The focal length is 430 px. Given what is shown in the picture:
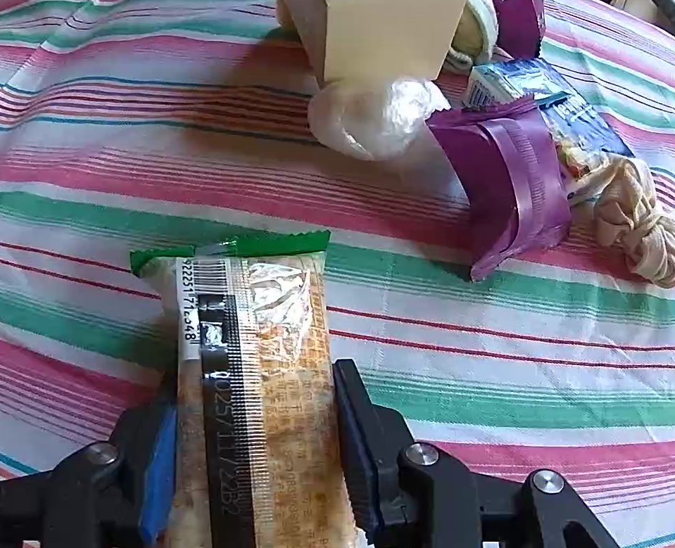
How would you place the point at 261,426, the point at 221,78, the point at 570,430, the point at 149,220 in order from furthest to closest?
the point at 221,78 > the point at 149,220 > the point at 570,430 > the point at 261,426

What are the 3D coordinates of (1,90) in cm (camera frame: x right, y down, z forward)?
(-19.8, -11.2, 18.4)

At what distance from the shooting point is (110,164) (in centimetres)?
15.9

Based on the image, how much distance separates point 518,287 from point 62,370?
0.161 m

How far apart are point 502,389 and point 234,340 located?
88mm

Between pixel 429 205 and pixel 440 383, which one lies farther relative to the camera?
pixel 429 205

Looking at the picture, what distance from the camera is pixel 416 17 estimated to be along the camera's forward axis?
12.6 cm

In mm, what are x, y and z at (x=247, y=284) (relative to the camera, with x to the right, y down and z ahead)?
(-23, 3, 112)

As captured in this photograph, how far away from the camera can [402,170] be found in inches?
6.71

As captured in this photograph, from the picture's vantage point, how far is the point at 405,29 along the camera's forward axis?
12.8 centimetres

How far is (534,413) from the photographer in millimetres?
129

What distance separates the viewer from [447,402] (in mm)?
129

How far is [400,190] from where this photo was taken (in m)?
0.166

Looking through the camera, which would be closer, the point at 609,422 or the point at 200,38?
the point at 609,422

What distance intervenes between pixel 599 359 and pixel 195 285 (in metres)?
0.144

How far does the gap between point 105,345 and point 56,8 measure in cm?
28.0

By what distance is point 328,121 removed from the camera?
5.47 inches

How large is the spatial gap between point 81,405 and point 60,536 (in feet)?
0.244

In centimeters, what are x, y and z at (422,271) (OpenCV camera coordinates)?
(3.0, -0.1, 15.0)

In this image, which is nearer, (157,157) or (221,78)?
(157,157)

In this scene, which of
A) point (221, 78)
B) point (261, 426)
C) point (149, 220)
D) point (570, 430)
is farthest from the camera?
point (221, 78)

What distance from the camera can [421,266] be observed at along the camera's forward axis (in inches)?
5.95
